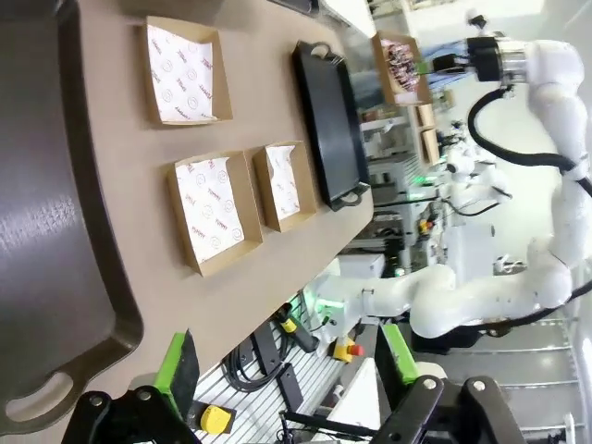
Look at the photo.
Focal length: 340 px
Is it the case that the spot at (415, 178) lies farther from the camera than the spot at (514, 339)?
=> No.
Camera distance of the spot at (321, 250)?
=> About 0.722 meters.
ok so the spot at (17, 274) and the spot at (479, 212), which one is further away from the camera in this shot
=> The spot at (479, 212).
Quick one: depth of the spot at (58, 287)?
=> About 0.261 meters.
distance from camera to the spot at (205, 193)?
=> About 0.445 meters.
Tell me the distance between the spot at (479, 212) and the spot at (17, 274).
=> About 2.581 meters.
